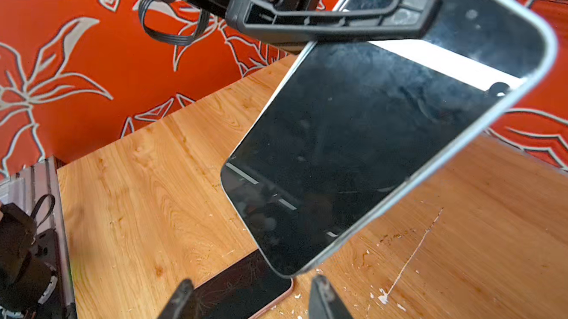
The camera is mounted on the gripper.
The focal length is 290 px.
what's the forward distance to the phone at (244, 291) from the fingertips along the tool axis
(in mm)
The phone at (244, 291): 190 mm.
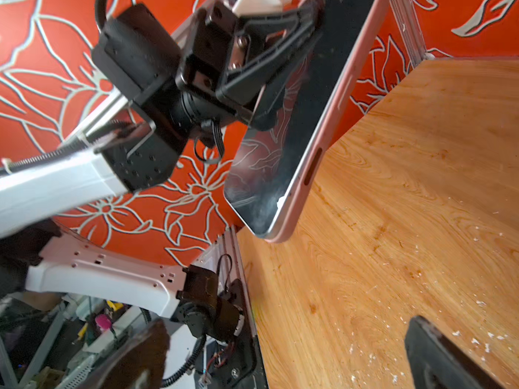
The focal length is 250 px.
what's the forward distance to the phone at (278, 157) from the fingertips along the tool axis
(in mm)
The phone at (278, 157): 87 mm.
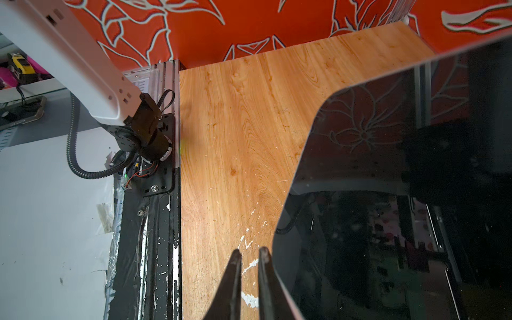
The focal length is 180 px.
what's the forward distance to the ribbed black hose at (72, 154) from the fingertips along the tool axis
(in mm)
The ribbed black hose at (72, 154): 192 mm.
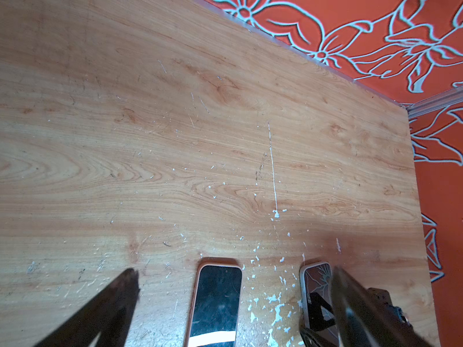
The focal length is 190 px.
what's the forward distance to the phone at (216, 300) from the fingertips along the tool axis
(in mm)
The phone at (216, 300): 115 mm.
